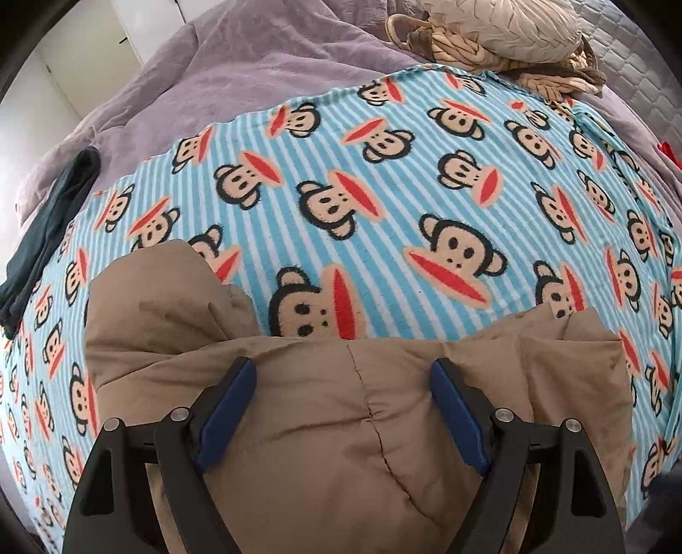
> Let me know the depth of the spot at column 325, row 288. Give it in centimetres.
19.2 cm
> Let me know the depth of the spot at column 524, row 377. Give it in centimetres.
11.5 cm
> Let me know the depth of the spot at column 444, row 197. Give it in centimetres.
22.0 cm
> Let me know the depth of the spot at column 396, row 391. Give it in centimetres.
12.6 cm
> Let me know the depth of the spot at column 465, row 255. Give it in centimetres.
19.4 cm
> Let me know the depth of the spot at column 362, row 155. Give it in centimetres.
25.0 cm
